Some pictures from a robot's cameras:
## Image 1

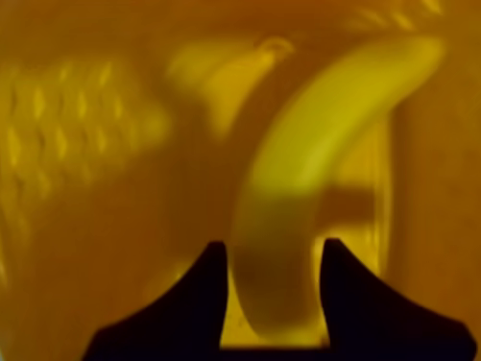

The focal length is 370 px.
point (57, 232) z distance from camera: 142 mm
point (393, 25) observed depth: 147 mm
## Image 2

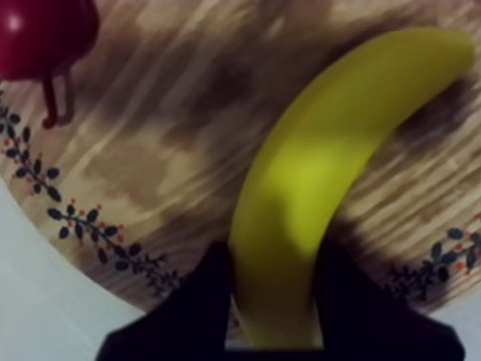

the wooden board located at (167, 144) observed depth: 163 mm
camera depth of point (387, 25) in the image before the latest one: 148 mm
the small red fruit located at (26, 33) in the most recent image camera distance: 115 mm
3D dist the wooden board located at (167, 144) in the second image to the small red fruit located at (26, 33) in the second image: 79 mm
